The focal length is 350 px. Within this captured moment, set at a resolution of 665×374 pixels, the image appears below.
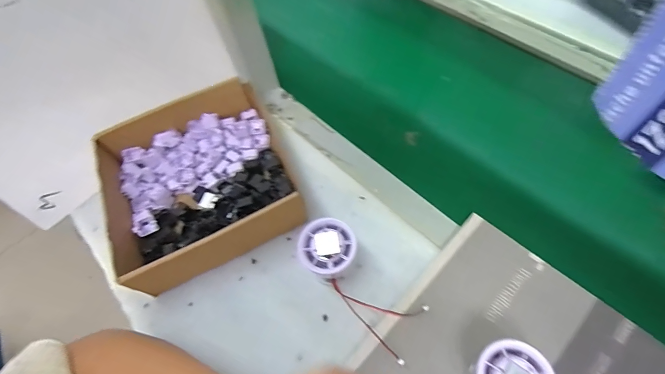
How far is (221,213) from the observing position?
1.374 feet

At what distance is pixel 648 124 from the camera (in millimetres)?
160

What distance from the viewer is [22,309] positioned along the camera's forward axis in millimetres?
1437

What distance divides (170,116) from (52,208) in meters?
0.193

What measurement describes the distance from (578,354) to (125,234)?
0.472 meters

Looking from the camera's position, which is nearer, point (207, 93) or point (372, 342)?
point (372, 342)

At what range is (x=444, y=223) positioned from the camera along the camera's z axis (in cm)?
40.5

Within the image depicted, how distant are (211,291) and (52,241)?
1530 mm

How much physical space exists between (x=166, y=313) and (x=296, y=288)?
148 mm

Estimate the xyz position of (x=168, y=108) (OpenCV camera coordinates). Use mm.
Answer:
(-212, -102, 452)

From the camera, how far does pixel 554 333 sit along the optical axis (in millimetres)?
331

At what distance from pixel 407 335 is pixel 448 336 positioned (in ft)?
0.126

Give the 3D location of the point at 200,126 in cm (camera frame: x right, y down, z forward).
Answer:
(-17.4, -8.0, 46.3)

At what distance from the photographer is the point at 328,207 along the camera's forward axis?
42.1cm

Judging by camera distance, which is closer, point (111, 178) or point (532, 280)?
point (532, 280)

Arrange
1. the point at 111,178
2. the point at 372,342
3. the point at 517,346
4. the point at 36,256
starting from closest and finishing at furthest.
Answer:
the point at 517,346
the point at 372,342
the point at 111,178
the point at 36,256

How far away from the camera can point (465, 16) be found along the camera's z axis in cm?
58.0

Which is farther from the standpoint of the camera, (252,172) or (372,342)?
(252,172)

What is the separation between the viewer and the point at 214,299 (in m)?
0.391

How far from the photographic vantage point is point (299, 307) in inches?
14.65

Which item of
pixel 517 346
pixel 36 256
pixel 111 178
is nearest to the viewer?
pixel 517 346

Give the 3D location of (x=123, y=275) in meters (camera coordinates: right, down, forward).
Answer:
(-0.201, 0.085, 0.336)

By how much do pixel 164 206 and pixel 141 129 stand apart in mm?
109
